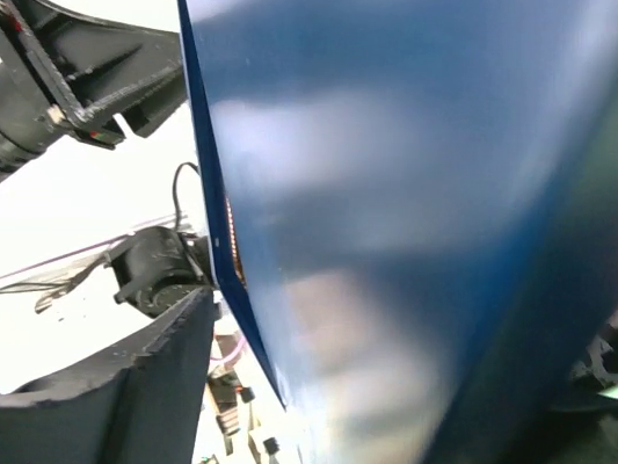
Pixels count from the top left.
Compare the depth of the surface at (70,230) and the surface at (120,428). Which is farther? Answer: the surface at (70,230)
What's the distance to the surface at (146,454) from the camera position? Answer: approximately 8.4 centimeters
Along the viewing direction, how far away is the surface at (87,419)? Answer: approximately 6.1 centimeters
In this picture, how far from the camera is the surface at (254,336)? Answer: approximately 34.8 centimeters
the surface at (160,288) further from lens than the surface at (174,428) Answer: yep
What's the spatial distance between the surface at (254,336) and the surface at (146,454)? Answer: approximately 26.6 centimeters
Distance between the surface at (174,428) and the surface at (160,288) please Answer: approximately 35.8 centimeters
